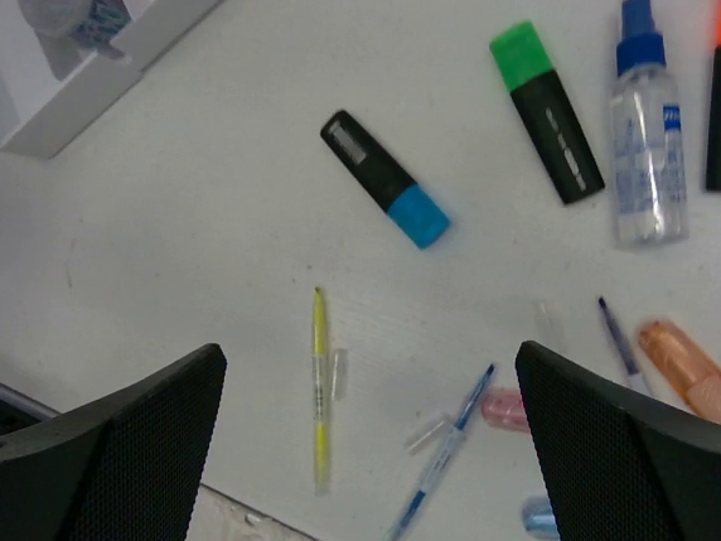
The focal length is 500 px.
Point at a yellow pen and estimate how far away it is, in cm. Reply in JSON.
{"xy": [320, 386], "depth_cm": 34.1}
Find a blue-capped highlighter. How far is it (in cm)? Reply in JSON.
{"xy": [385, 178], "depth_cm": 30.6}
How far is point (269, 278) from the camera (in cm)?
35.5
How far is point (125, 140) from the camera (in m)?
0.394
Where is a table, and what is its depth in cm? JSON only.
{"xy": [151, 230], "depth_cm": 38.9}
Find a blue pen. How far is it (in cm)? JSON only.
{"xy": [441, 457], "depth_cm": 31.6}
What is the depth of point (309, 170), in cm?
34.0
